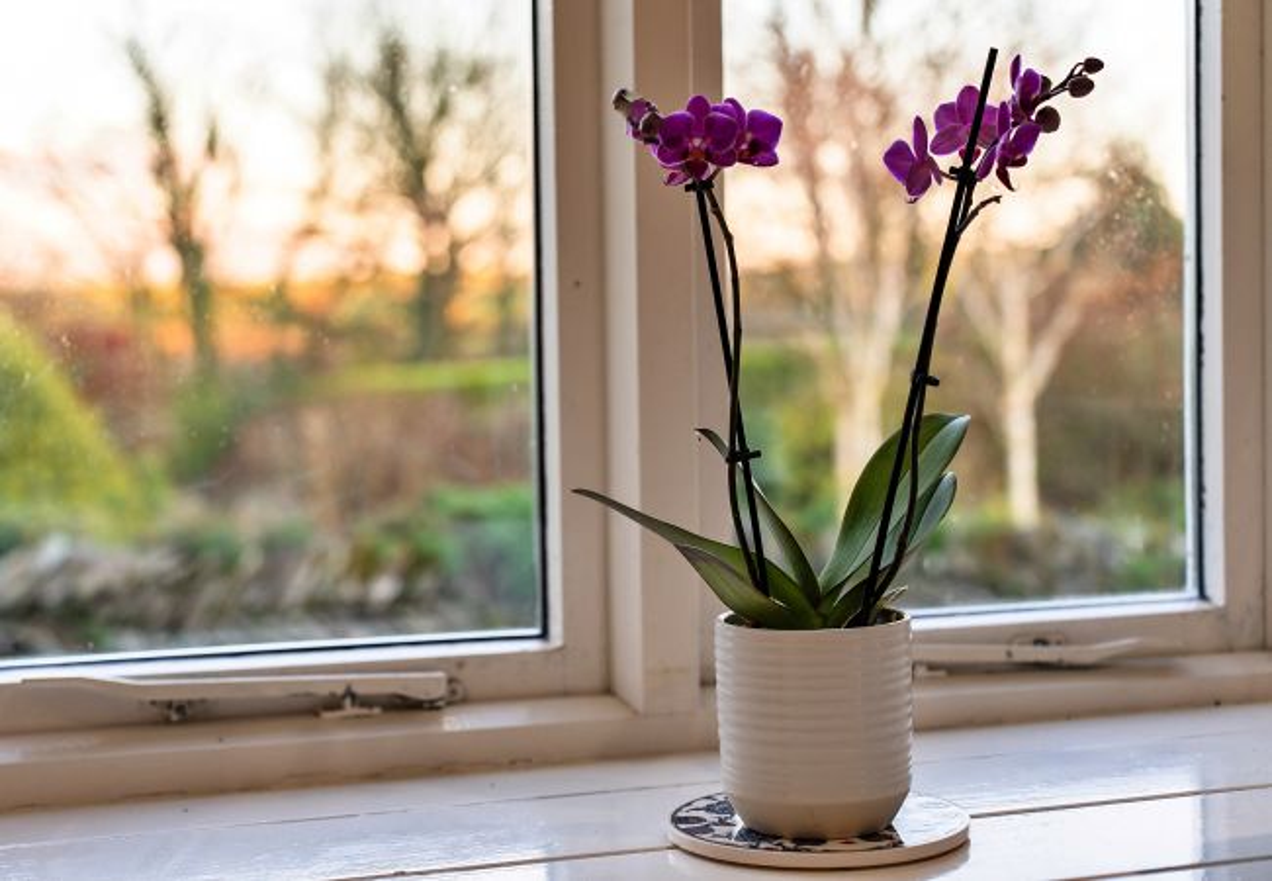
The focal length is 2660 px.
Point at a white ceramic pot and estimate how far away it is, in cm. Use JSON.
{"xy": [815, 727], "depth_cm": 143.4}
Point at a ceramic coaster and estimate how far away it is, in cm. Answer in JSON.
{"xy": [813, 852], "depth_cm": 143.6}
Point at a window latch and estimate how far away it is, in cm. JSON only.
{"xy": [269, 692], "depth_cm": 167.2}
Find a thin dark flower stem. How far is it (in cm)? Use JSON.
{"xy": [924, 374], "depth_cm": 145.5}
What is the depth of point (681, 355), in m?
1.694
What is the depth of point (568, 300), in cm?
174.3
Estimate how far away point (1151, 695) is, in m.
1.816
